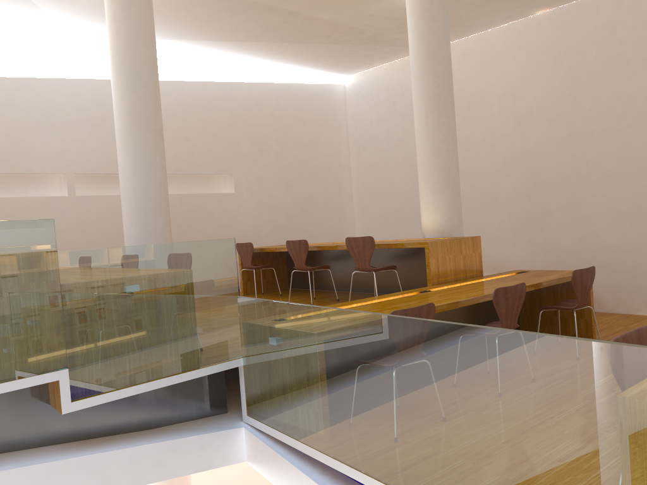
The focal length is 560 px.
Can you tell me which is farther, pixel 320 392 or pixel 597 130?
pixel 597 130

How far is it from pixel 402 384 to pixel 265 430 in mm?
1359

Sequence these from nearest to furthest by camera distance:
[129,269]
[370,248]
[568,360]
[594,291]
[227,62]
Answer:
[568,360] → [129,269] → [370,248] → [594,291] → [227,62]

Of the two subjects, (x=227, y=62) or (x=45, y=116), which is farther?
(x=227, y=62)

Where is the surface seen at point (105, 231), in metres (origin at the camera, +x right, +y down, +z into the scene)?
(-2.60, -0.13, 6.68)

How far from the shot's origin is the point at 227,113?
7.79 m

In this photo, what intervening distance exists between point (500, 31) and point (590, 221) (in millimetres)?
2602

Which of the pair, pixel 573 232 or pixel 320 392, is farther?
pixel 573 232

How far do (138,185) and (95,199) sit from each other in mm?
1873

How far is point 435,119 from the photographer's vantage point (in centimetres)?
572

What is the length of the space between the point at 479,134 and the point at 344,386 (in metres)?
5.41

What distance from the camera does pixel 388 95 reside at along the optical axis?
8463 mm

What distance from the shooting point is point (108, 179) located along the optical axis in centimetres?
694

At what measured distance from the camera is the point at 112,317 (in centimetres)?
303

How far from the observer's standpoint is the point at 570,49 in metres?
6.30

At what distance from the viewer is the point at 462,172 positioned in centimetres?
755

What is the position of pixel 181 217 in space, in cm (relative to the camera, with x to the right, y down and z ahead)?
(-185, -33, 731)

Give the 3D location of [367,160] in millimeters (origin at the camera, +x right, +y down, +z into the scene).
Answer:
(699, -1302, 8917)

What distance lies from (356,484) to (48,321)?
1.76m

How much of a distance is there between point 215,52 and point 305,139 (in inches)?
76.2

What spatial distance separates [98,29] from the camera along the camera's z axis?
251 inches

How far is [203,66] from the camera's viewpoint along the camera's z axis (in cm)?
770

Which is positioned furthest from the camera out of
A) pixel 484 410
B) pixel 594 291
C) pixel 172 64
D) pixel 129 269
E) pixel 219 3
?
pixel 172 64
